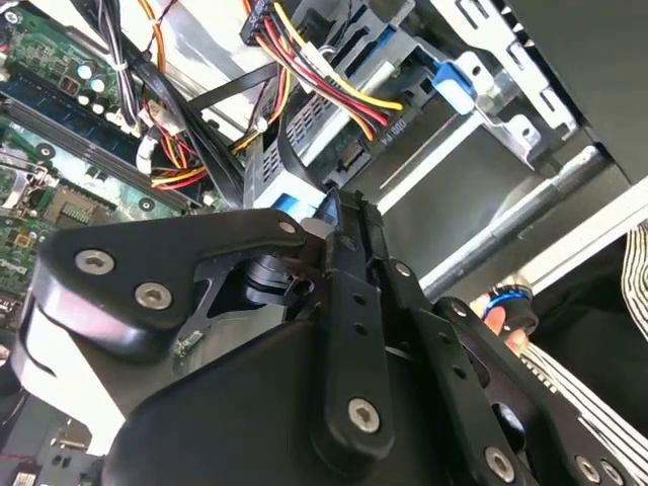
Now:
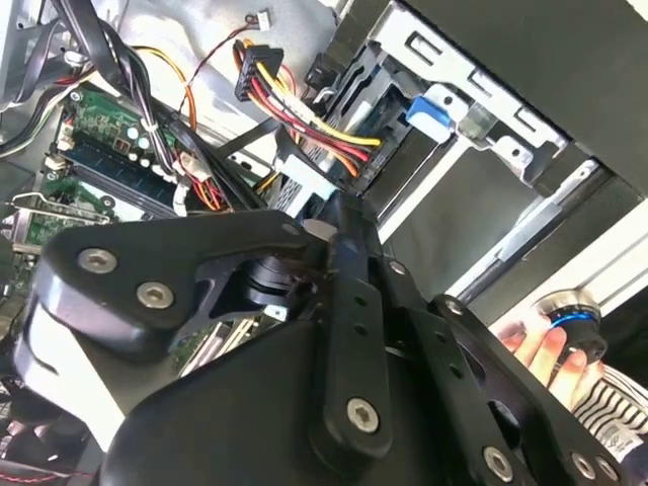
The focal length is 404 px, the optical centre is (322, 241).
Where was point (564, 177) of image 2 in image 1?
[567, 160]
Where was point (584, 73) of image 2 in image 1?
[613, 57]
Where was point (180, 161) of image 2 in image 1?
[149, 110]
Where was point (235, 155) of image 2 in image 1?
[203, 111]
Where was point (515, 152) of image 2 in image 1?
[525, 132]
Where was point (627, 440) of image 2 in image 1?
hidden
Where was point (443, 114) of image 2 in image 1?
[467, 85]
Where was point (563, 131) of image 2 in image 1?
[580, 114]
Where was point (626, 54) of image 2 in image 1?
out of view
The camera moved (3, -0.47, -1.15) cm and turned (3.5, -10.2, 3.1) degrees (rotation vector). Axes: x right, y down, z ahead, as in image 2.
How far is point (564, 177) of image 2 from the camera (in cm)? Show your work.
Match in image 1: (567, 160)
Lens distortion: small
Corrected for the turn = (567, 160) rotated by (-3.5, 10.2, -3.1) degrees = (669, 159)
Parallax in x = 669 - 564 = 105 px
Pixels from centre = 669 - 322 = 347 px
Depth = (focal length * move right - pixels from centre * move ahead) / parallax = (404 * 3 - 347 * (-1.15)) / 105 = (1212 - (-399.05)) / 105 = 1611.05 / 105 = 15.3 cm
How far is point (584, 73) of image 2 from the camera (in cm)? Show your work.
Match in image 1: (613, 57)
Lens distortion: small
Corrected for the turn = (613, 57) rotated by (-3.5, 10.2, -3.1) degrees = (716, 40)
Parallax in x = 716 - 584 = 132 px
Pixels from centre = 716 - 322 = 394 px
Depth = (focal length * move right - pixels from centre * move ahead) / parallax = (404 * 3 - 394 * (-1.15)) / 132 = (1212 - (-453.1)) / 132 = 1665.1 / 132 = 12.6 cm
